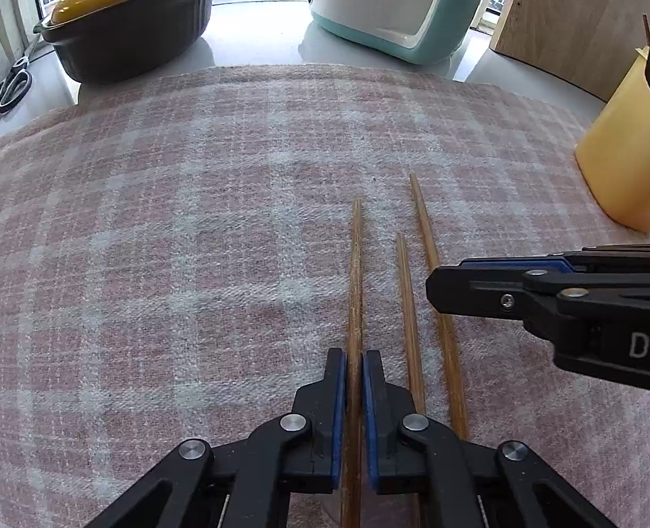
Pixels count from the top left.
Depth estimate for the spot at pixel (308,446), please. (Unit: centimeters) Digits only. 7.3
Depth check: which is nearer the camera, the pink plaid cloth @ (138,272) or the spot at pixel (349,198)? pink plaid cloth @ (138,272)
